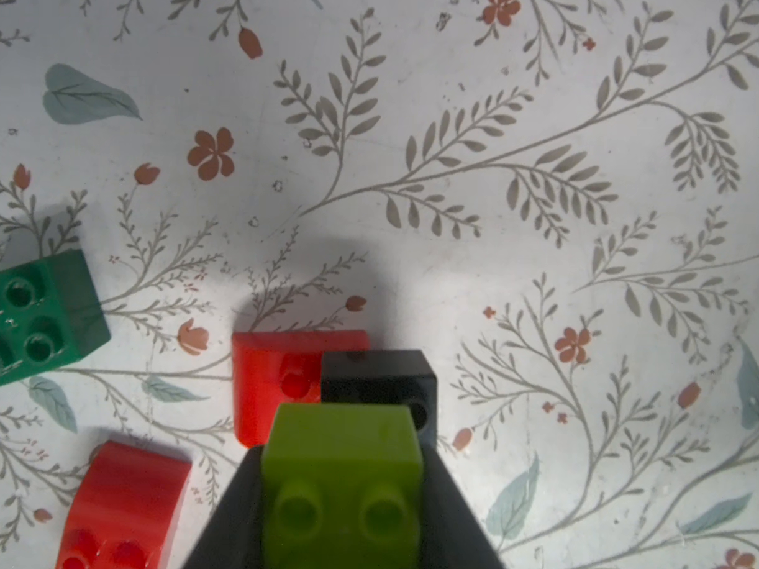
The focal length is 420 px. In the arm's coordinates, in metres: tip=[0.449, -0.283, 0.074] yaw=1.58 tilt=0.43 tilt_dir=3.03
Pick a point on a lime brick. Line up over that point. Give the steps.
Lime brick: at (340, 469)
Where the gripper would land: (338, 464)
Offset right in the image ≈ 0.000 m
Offset up in the image ≈ 0.009 m
Image right, in the arm's axes = (cos(yaw), sin(yaw)) = (cos(1.58), sin(1.58)) = (-0.009, 1.000)
Image up, in the arm's axes = (-sin(yaw), cos(yaw)) = (-1.000, -0.009)
Move = offset right × image right + offset up × image up = 0.000 × (-0.009, 1.000) + 0.009 × (-1.000, -0.009) = (-0.009, 0.000) m
New position = tip + move = (0.449, -0.283) + (-0.009, 0.000) = (0.440, -0.283) m
Length of the move = √((-0.009)² + 0.000²) = 0.009 m
Lined up already (within 0.02 m)? 0.009 < 0.02, so yes
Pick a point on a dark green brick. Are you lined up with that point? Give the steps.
Dark green brick: at (30, 319)
Where the gripper would land: (338, 464)
Offset right in the image ≈ -0.092 m
Offset up in the image ≈ 0.024 m
Image right, in the arm's axes = (cos(yaw), sin(yaw)) = (cos(1.58), sin(1.58)) = (-0.009, 1.000)
Image up, in the arm's axes = (-sin(yaw), cos(yaw)) = (-1.000, -0.009)
Move = offset right × image right + offset up × image up = -0.092 × (-0.009, 1.000) + 0.024 × (-1.000, -0.009) = (-0.023, -0.092) m
New position = tip + move = (0.449, -0.283) + (-0.023, -0.092) = (0.426, -0.375) m
Length of the move = √((-0.023)² + (-0.092)²) = 0.095 m
Lined up (within 0.02 m)? 0.095 ≥ 0.02, so no
